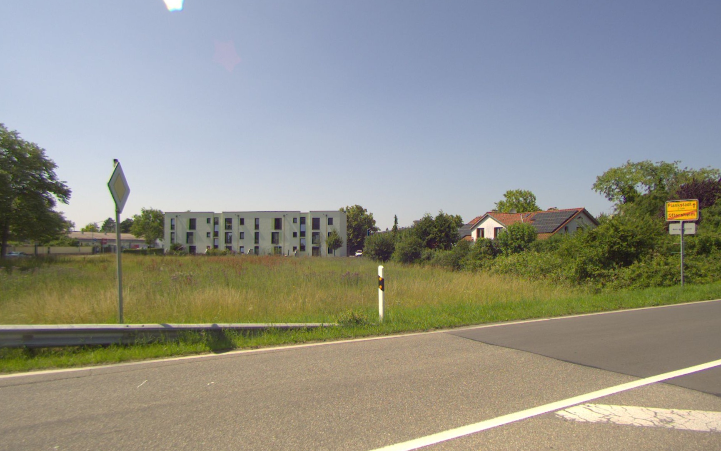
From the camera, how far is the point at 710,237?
20.9 meters

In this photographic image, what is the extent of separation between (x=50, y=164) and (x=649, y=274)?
59278mm

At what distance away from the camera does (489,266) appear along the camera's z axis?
31223 millimetres

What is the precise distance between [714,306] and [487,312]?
624 centimetres

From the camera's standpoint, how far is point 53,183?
49712 mm

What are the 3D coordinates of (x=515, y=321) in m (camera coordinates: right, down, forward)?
(3.12, 1.87, 8.33)

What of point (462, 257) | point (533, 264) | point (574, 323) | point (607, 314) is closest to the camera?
point (574, 323)

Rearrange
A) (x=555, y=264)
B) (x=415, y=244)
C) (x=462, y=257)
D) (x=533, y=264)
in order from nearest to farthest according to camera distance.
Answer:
1. (x=555, y=264)
2. (x=533, y=264)
3. (x=462, y=257)
4. (x=415, y=244)

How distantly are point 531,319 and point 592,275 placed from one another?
49.9 ft

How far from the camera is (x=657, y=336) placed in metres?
6.78

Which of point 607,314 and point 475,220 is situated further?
point 475,220

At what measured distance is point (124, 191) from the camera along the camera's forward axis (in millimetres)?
6890

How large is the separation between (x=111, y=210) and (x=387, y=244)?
180 ft

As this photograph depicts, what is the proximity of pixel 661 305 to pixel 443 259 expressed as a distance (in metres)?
32.7

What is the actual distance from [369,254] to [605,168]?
107 ft

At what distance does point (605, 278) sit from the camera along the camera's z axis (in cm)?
2083

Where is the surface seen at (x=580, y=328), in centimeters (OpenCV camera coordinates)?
(404, 182, 756)

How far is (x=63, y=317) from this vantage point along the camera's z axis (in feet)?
35.1

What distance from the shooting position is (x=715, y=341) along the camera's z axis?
641 cm

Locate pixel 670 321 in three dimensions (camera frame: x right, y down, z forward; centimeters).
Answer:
(616, 184, 824)

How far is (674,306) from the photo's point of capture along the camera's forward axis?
10.4 m

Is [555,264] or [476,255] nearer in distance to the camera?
[555,264]

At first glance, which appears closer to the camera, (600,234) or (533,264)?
(600,234)
